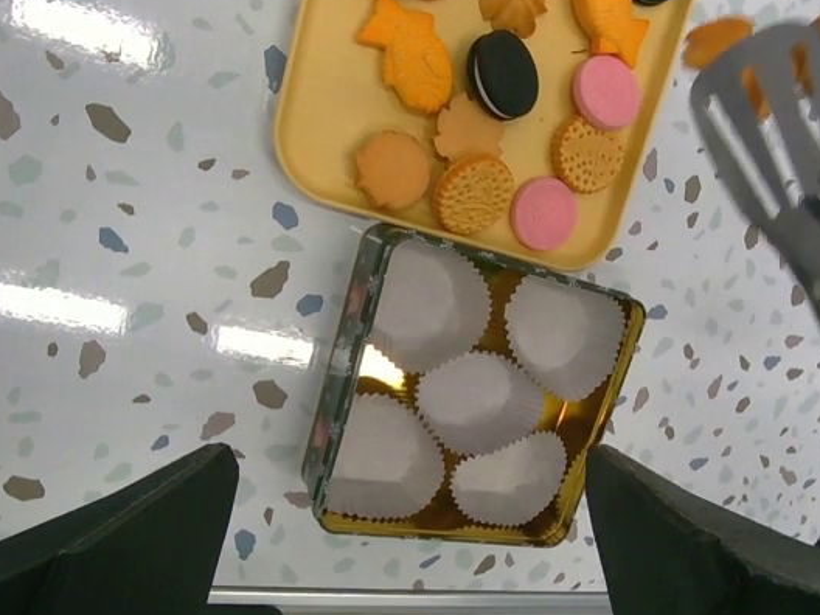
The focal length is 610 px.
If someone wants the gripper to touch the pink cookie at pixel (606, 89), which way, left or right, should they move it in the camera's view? Right.
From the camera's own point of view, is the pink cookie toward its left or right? Right.
